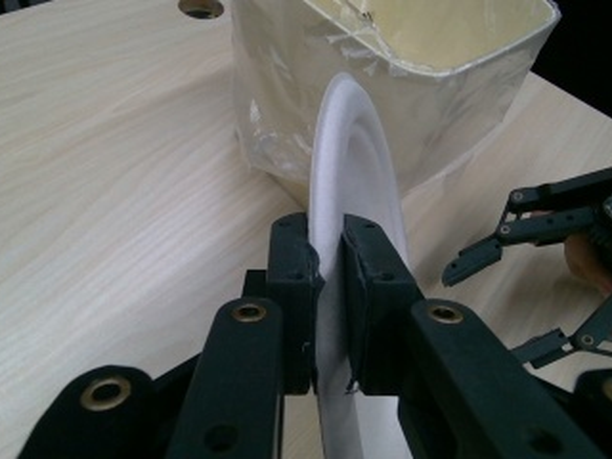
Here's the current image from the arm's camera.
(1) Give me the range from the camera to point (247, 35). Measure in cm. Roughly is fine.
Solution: approximately 25 cm
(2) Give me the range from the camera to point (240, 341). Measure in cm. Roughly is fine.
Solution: approximately 6 cm
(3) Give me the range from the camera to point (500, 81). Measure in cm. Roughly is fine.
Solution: approximately 25 cm
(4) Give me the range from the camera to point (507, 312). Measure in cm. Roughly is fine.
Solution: approximately 31 cm
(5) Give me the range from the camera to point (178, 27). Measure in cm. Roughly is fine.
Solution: approximately 42 cm
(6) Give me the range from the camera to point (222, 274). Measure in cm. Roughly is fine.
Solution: approximately 28 cm
